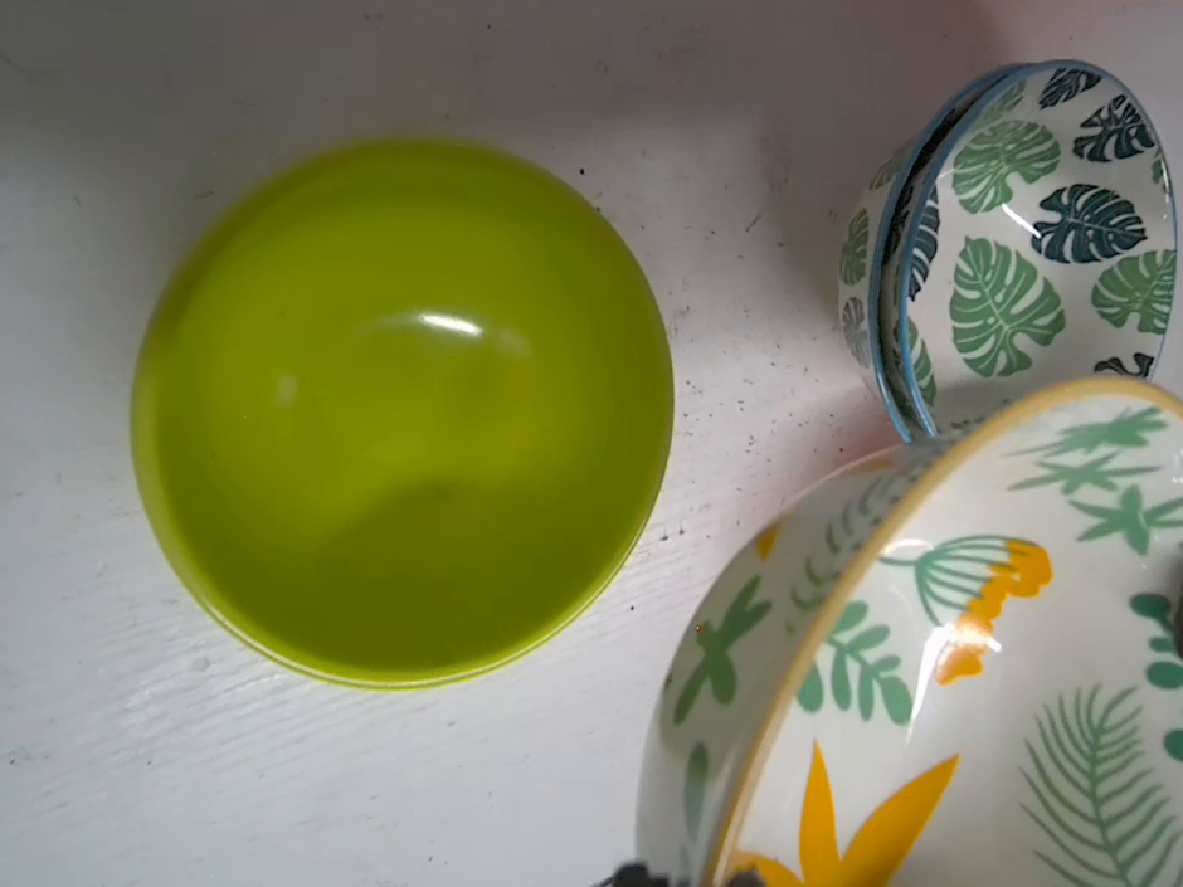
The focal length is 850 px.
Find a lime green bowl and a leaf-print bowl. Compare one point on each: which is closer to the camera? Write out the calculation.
Lime green bowl: pixel (405, 355), depth ≈ 21.8 cm
Leaf-print bowl: pixel (943, 737), depth ≈ 15.4 cm
Comparison: 15.4 < 21.8
Closer: leaf-print bowl
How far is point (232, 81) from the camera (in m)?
0.199
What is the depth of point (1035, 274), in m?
0.300
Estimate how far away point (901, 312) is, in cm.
22.7
